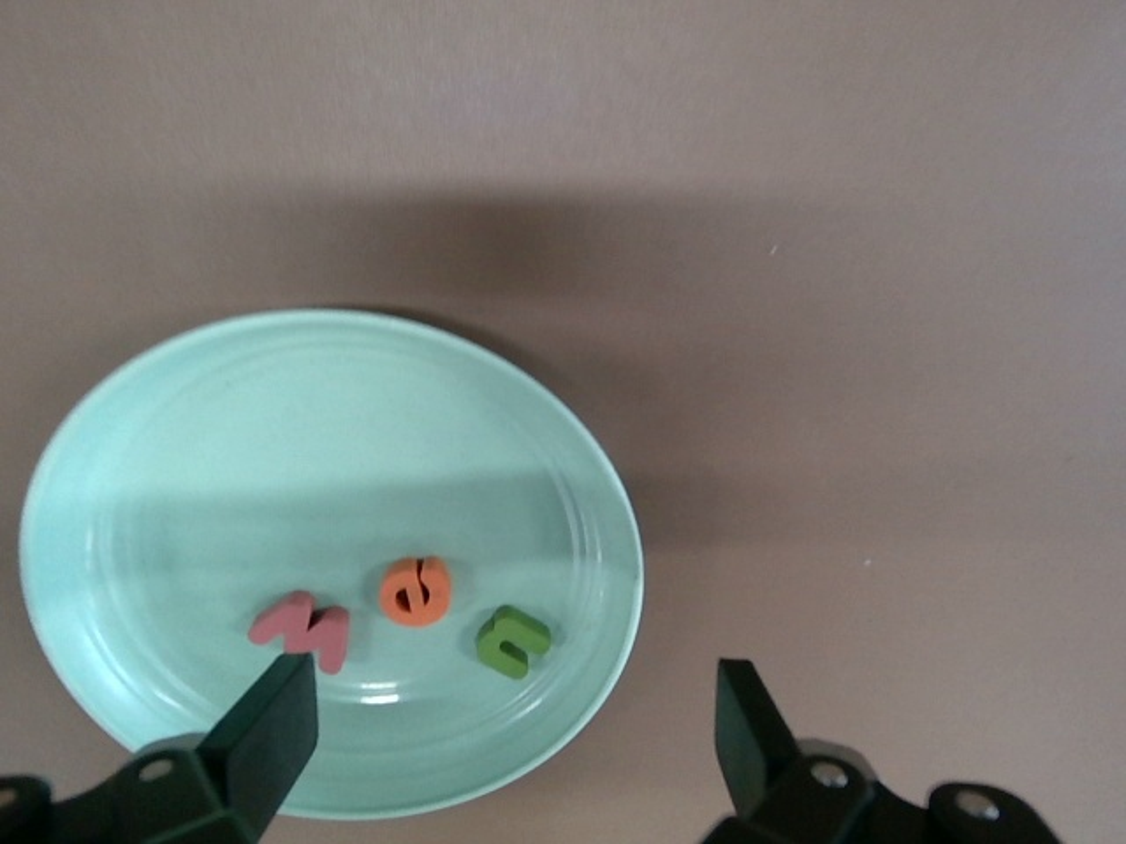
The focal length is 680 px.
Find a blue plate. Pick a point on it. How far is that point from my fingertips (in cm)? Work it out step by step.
Where the fingertips would meet: pixel (522, 672), depth ≈ 16.4 cm
Blue plate: pixel (278, 452), depth ≈ 22.9 cm
Ahead = object depth - fingertip depth = 22.9 - 16.4 = 6.5 cm
Right of the fingertips ≈ -8.7 cm
Down from the fingertips ≈ -5.0 cm
Distance = √(ahead² + right² + down²) = √(6.5² + (-8.7)² + (-5.0)²) = 12.0 cm
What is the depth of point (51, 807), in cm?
10.4
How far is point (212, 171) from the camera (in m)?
0.200
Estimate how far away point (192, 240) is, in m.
0.206
